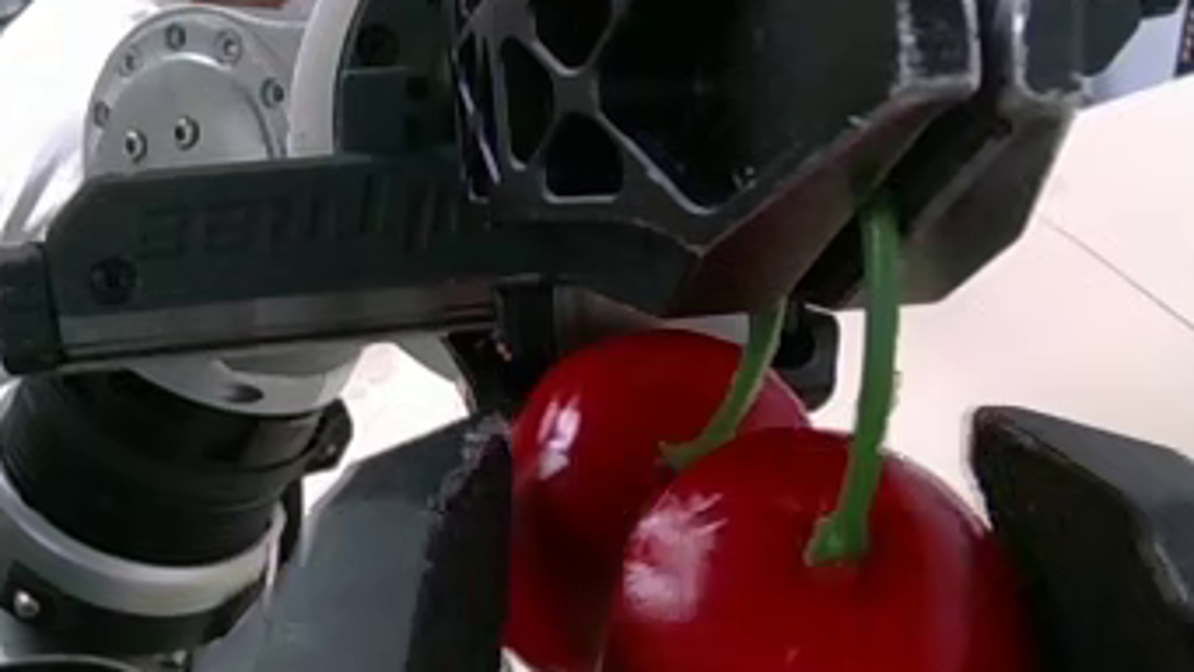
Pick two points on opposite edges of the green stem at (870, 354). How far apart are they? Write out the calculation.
True size ≈ 2.0 cm
Edge pixels: (836, 561), (894, 216)
Size in the image = √((894 − 836)² + (561 − 216)²) = 350 px
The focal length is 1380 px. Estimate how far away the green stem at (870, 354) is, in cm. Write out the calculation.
Depth = focal length × true size ÷ size in the image = 1380 × 2.0 ÷ 350 = 7.9 cm
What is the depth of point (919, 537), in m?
0.080
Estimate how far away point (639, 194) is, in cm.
8.5
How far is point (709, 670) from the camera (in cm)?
8.2
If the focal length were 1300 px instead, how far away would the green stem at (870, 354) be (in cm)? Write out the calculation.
Depth = focal length × true size ÷ size in the image = 1300 × 2.0 ÷ 350 = 7.4 cm
